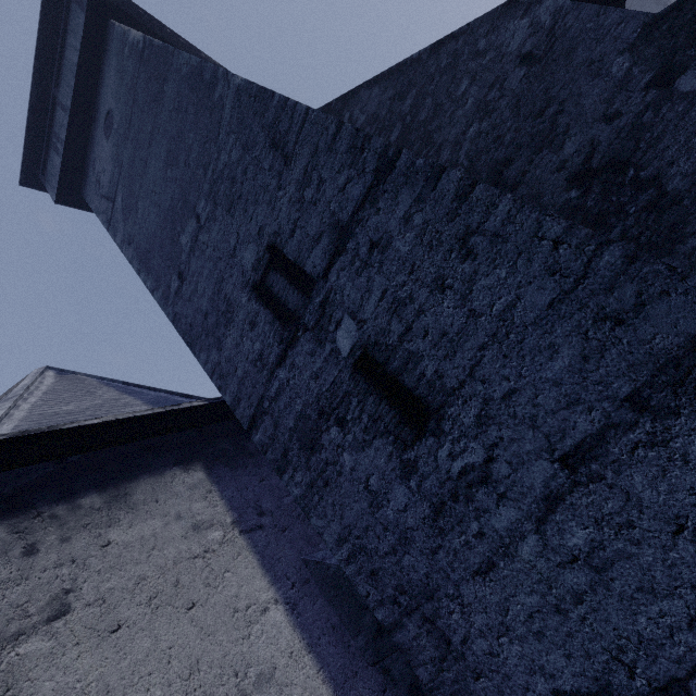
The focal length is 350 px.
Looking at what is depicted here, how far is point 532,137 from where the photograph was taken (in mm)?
4336

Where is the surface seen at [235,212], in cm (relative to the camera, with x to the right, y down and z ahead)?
(-134, -161, 414)

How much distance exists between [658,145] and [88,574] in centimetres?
685

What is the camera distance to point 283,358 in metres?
3.71

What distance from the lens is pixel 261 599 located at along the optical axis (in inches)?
137

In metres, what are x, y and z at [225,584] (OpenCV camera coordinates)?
(-1.21, 2.34, 3.45)

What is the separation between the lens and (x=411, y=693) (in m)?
3.29

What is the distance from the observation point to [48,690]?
2410 mm

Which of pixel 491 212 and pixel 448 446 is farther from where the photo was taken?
pixel 448 446

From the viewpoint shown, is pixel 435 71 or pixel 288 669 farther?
pixel 435 71

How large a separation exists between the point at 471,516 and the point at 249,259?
3366 mm

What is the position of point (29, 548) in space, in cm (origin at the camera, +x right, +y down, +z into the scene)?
(-271, 171, 297)

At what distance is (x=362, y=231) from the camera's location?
3021mm

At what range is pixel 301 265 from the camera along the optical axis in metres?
3.49

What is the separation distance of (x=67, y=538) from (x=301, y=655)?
240 cm

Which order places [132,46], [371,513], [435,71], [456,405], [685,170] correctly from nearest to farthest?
1. [456,405]
2. [371,513]
3. [685,170]
4. [435,71]
5. [132,46]

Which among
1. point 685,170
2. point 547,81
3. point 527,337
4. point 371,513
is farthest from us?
point 547,81

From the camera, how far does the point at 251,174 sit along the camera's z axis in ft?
12.9

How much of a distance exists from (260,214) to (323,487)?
117 inches

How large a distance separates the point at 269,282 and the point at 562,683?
3.95 m

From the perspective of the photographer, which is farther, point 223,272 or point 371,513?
point 223,272

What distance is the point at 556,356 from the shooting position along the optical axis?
2156 mm

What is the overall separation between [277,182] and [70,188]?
21.7ft
